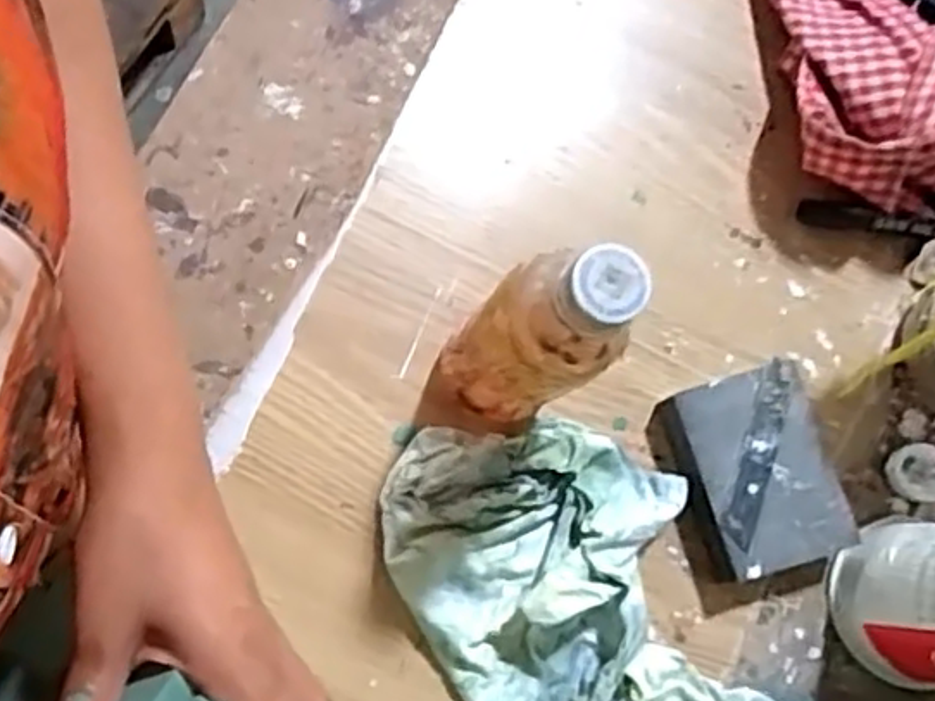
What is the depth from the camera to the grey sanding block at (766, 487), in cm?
48.4
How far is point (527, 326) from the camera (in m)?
0.40
